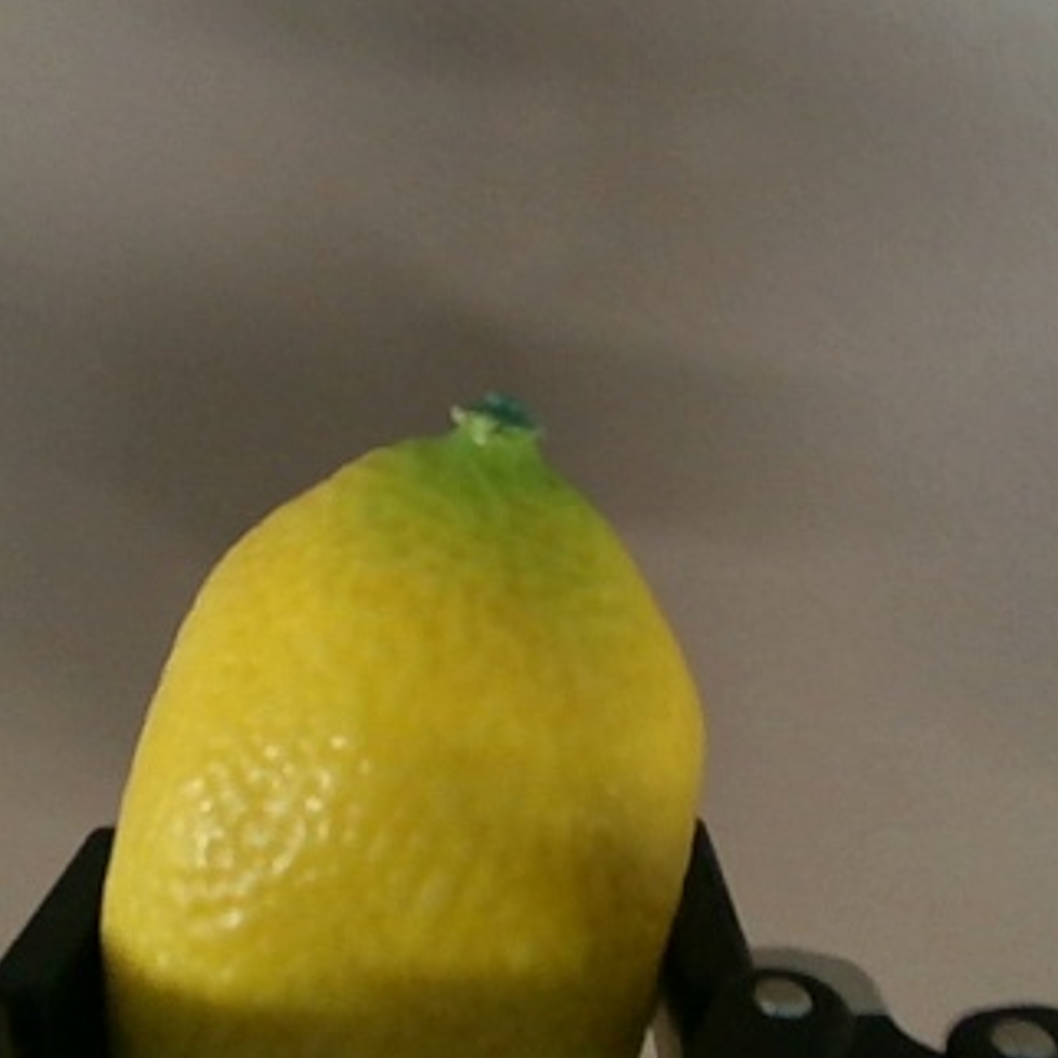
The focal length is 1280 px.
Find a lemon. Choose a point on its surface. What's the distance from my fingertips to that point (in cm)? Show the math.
Where the fingertips would meet: pixel (397, 869), depth ≈ 16.4 cm
Lemon: pixel (412, 796), depth ≈ 11.3 cm
Ahead = object depth - fingertip depth = 11.3 - 16.4 = -5.1 cm
Right of the fingertips ≈ 0.5 cm
Down from the fingertips ≈ -2.5 cm
Straight-line distance = √(ahead² + right² + down²) = √((-5.1)² + 0.5² + (-2.5)²) = 5.7 cm
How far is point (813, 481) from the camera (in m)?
0.261
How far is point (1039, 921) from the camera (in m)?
0.286
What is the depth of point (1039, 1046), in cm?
10.2
